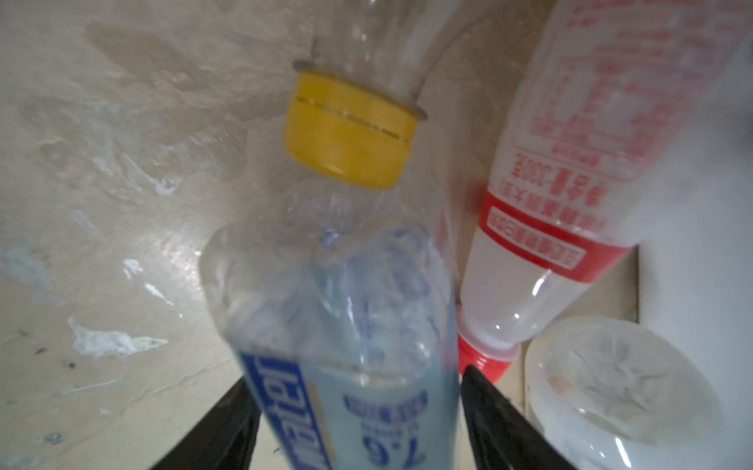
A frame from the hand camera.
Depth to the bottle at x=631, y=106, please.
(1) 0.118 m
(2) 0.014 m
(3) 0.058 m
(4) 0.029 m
3

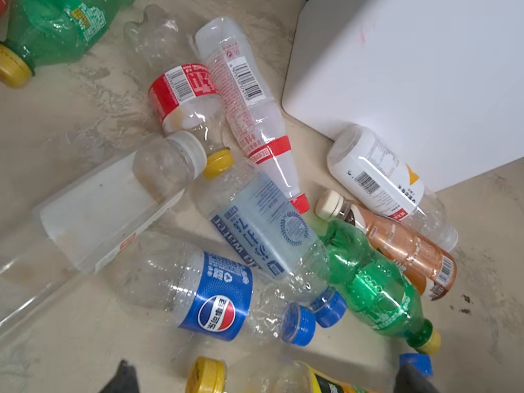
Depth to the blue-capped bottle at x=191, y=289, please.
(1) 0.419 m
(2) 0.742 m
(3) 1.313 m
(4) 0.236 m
4

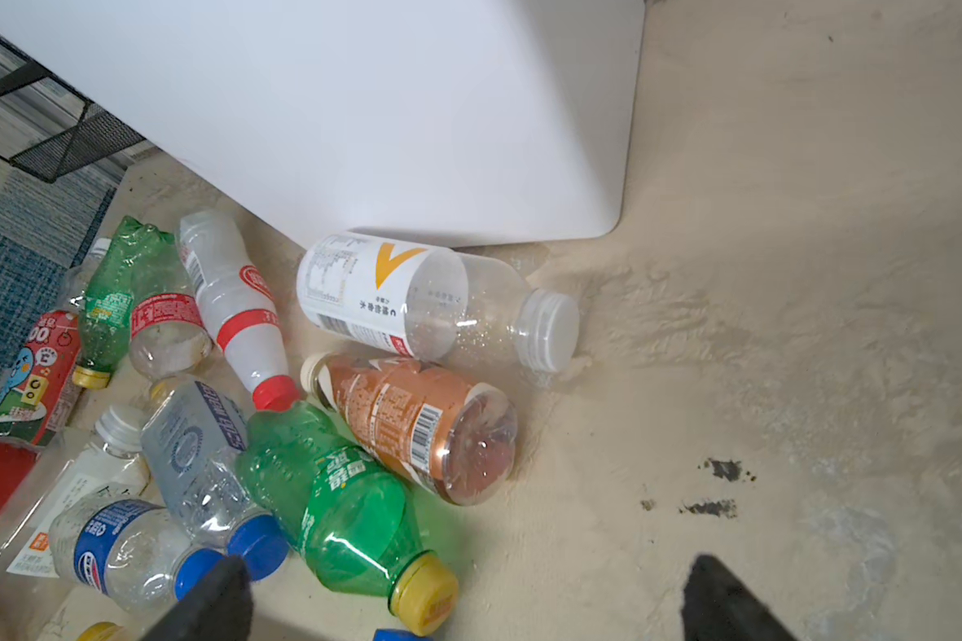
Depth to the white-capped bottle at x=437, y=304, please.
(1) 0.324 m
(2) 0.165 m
1

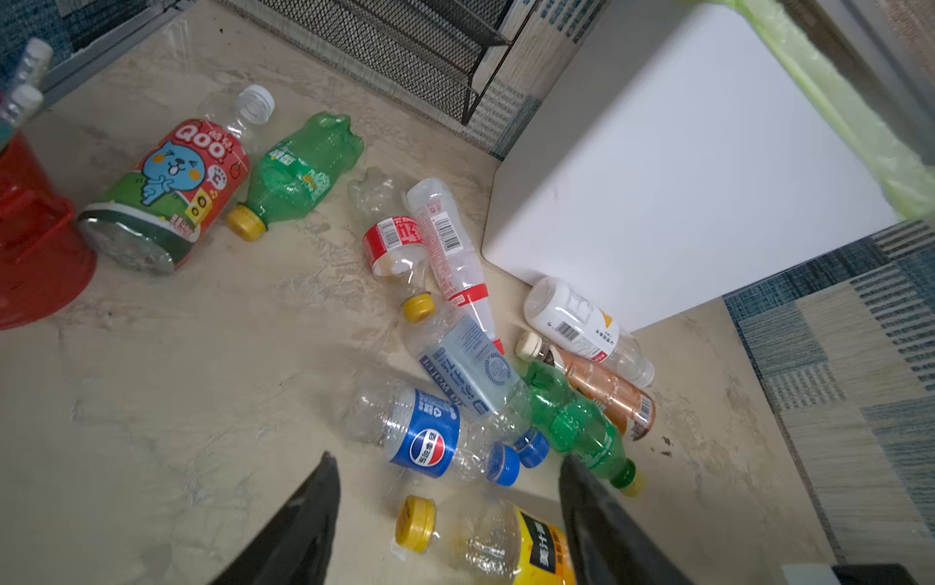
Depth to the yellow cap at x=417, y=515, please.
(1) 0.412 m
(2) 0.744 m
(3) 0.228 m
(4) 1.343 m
3

